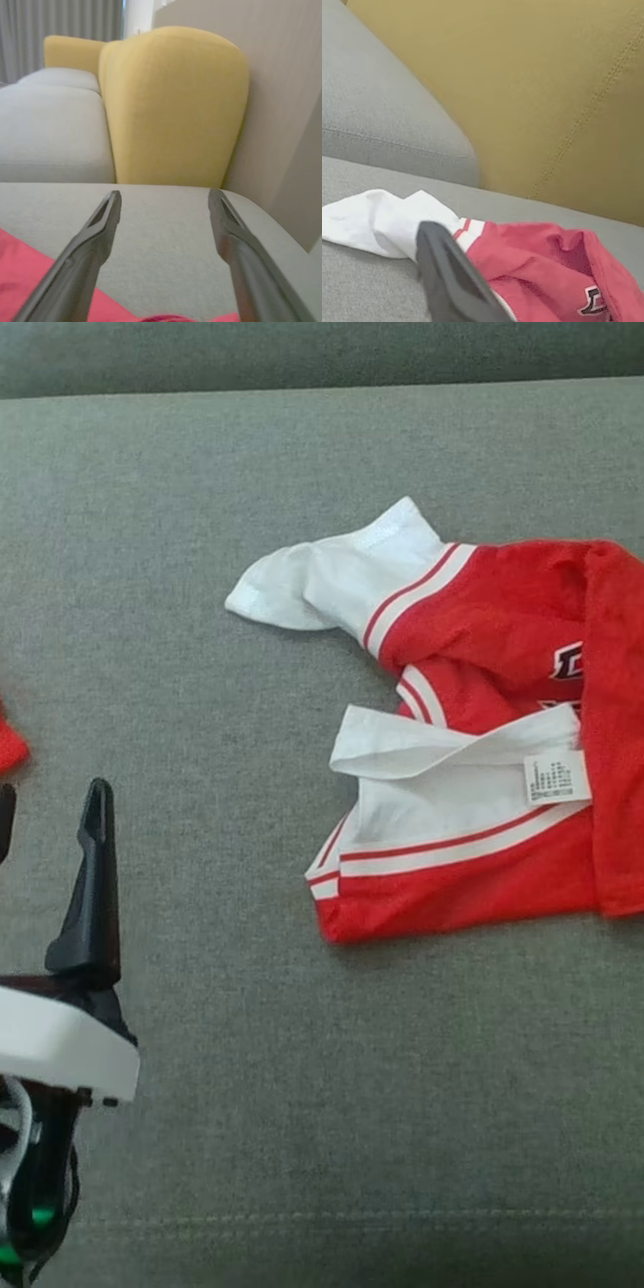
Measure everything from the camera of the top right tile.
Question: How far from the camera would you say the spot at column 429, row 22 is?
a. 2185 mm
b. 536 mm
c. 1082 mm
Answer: c

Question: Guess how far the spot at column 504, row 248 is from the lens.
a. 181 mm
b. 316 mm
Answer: b

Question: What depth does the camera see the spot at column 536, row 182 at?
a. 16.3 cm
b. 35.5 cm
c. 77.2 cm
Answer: c

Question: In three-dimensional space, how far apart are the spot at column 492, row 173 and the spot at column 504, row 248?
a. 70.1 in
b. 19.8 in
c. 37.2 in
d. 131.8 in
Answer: b

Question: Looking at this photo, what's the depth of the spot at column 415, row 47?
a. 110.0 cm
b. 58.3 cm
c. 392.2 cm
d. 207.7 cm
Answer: a

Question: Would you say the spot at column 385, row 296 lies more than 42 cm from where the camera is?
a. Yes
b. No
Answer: b

